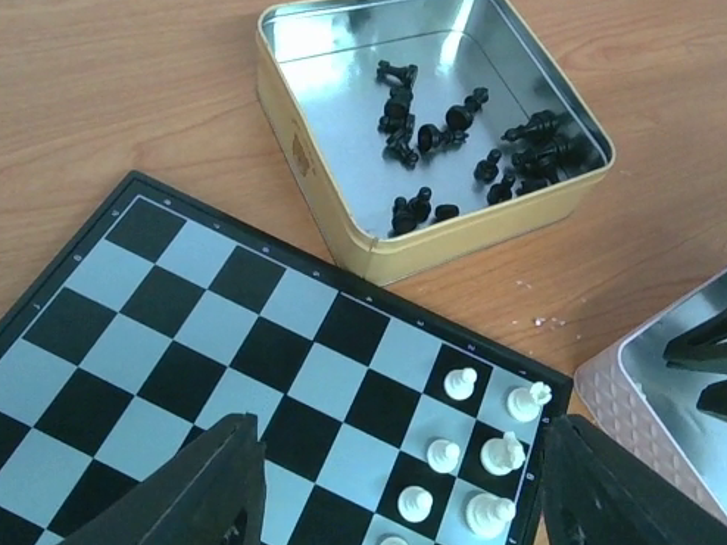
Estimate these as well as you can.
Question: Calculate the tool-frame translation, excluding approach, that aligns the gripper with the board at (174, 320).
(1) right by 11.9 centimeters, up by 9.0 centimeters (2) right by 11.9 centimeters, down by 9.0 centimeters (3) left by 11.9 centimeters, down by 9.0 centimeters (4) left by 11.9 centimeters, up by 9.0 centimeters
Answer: (3)

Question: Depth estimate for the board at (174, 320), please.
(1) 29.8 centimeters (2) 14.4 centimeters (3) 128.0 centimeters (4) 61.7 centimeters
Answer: (1)

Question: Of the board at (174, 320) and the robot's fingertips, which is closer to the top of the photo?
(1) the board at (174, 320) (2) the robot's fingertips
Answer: (1)

